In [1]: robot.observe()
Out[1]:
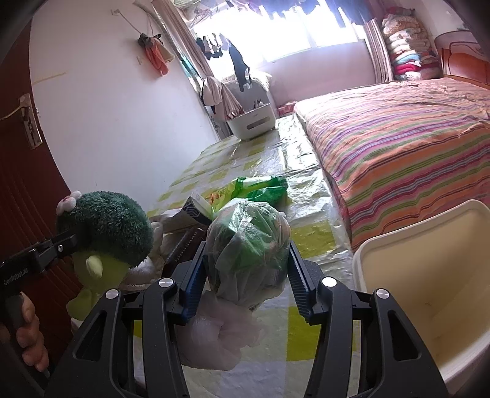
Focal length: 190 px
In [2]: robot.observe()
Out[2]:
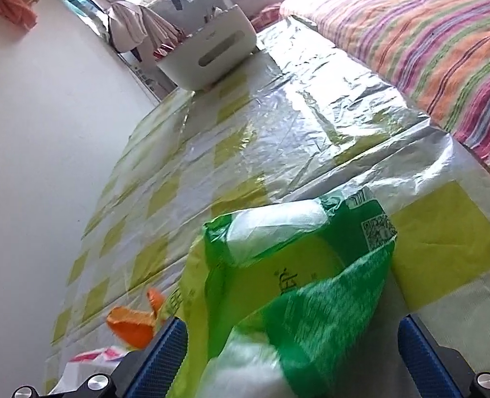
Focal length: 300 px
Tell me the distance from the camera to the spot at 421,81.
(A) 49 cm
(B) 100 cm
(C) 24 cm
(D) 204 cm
C
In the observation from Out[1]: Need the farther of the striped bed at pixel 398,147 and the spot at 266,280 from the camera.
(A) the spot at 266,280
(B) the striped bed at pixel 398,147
B
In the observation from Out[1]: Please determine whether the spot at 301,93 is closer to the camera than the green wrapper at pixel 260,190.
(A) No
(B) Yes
A
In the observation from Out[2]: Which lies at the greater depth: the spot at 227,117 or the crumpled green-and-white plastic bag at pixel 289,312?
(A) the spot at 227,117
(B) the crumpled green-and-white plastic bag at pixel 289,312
A
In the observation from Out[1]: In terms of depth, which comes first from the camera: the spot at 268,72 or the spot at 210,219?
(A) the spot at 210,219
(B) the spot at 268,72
A
